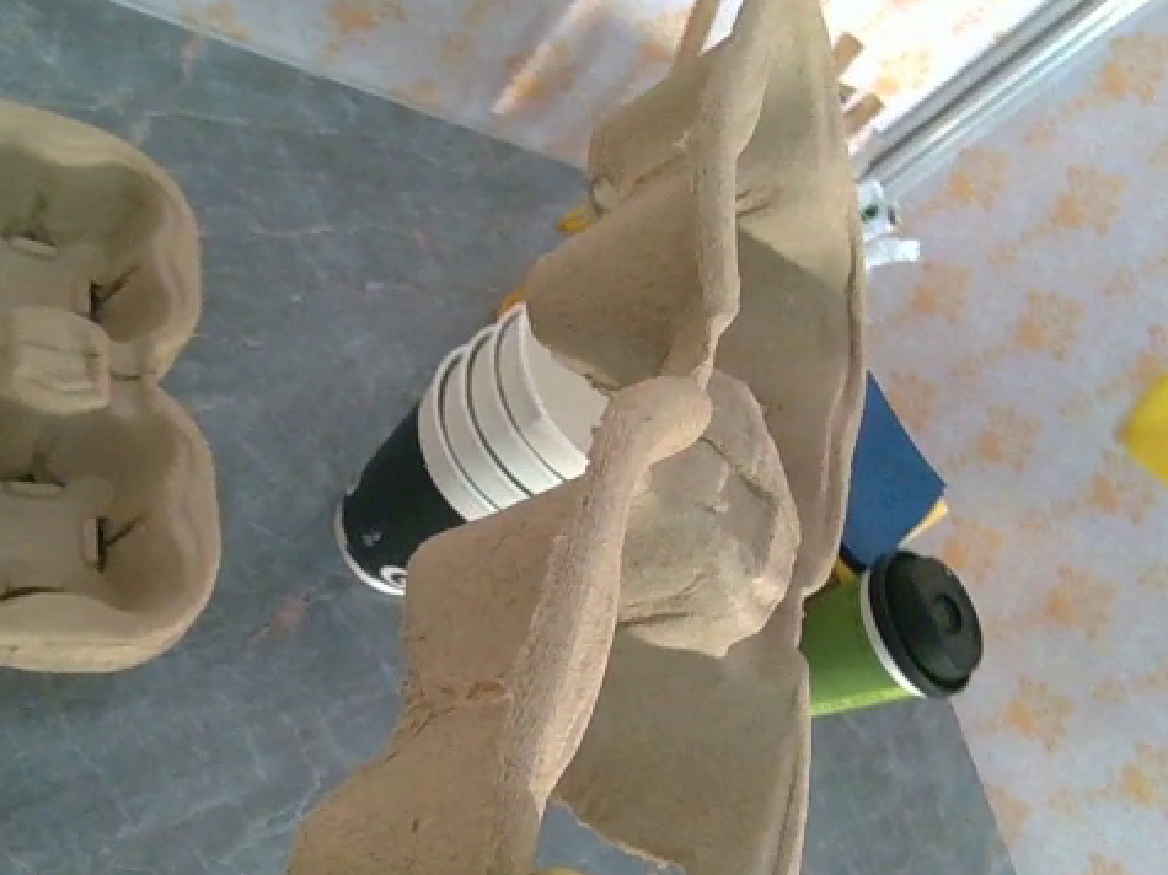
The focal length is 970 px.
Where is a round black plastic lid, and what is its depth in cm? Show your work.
Pixel: (928, 627)
Edge pixels: (893, 554), (962, 690)
Size in pixels = √((962 − 893)² + (690 − 554)²) = 153 px
Actual size ≈ 8.4 cm
Depth = focal length × actual size / size in pixels = 970 × 8.4 / 153 = 53.3 cm
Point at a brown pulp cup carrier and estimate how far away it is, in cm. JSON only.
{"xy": [38, 529], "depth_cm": 34.8}
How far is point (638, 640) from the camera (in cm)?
17.0
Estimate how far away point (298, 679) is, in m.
0.421
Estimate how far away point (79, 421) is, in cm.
34.1
